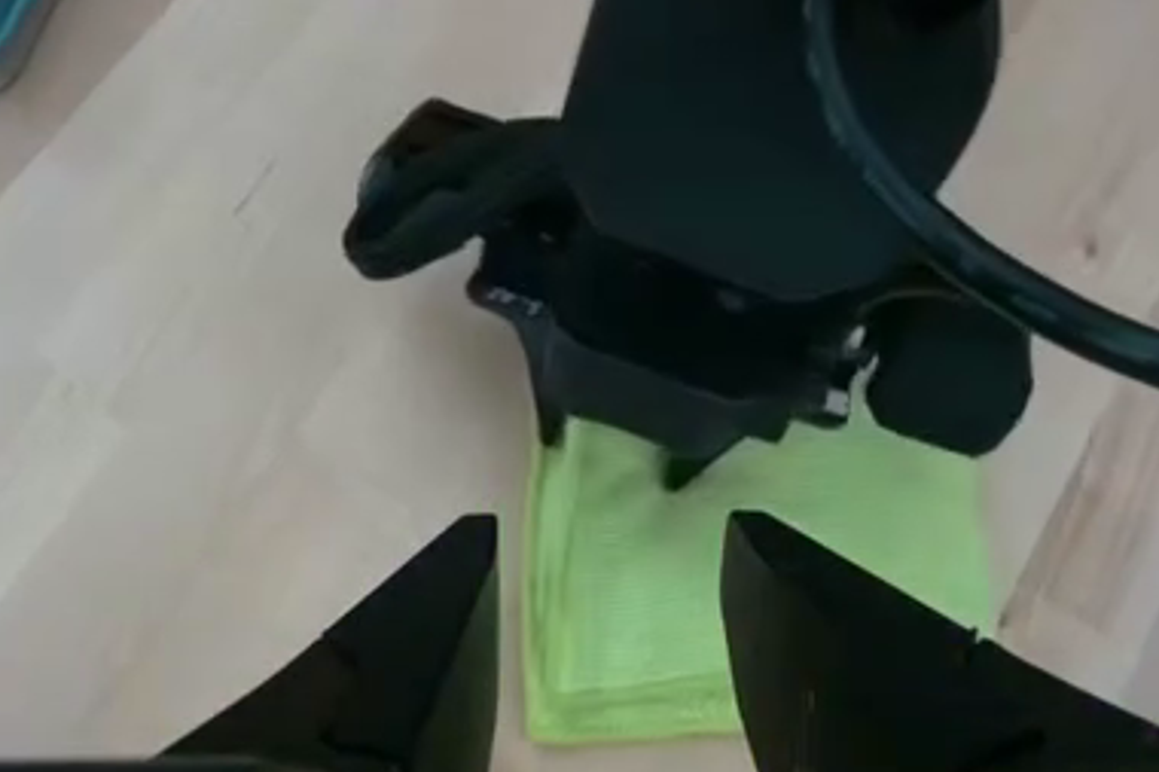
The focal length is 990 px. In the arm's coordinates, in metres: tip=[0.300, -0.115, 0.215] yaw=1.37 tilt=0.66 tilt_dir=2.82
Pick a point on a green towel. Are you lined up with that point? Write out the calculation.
Green towel: at (876, 492)
Going straight down, the gripper lands at: (484, 660)
Gap right in the image ≈ 0.134 m
Gap up in the image ≈ 0.056 m
Image right, in the arm's axes = (cos(yaw), sin(yaw)) = (cos(1.37), sin(1.37)) = (0.199, 0.980)
Image up, in the arm's axes = (-sin(yaw), cos(yaw)) = (-0.980, 0.199)
Move = gap right * image right + gap up * image up = 0.134 * (0.199, 0.980) + 0.056 * (-0.980, 0.199) = (-0.028, 0.142) m
New position = tip + move = (0.300, -0.115) + (-0.028, 0.142) = (0.272, 0.027) m
Length of the move = sqrt((-0.028)^2 + 0.142^2) = 0.145 m
Lined up (within 0.02 m)? 0.145 >= 0.02, so no
